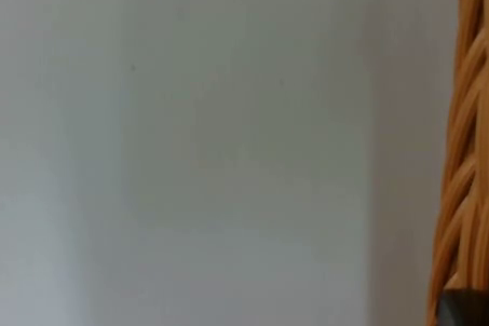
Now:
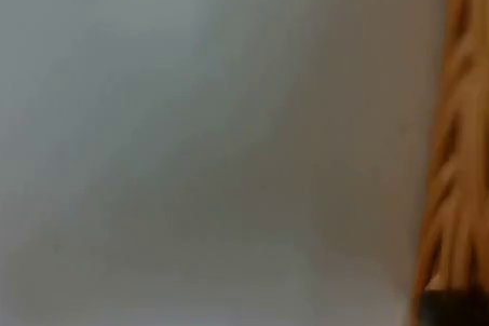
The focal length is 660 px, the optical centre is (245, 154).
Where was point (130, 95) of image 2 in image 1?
out of view
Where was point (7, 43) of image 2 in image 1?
out of view
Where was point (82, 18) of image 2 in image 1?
out of view
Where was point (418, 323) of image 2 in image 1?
on the gripper
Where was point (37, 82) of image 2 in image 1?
out of view
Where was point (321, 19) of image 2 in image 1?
out of view
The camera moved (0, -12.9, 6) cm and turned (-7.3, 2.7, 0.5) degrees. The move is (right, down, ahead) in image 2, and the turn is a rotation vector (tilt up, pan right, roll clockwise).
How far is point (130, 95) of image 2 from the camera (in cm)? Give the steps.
Match in image 1: out of view, so can't triangulate
Estimated depth: about 10.3 cm
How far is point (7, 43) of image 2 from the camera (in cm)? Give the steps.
Match in image 1: out of view, so can't triangulate
Estimated depth: about 9.3 cm
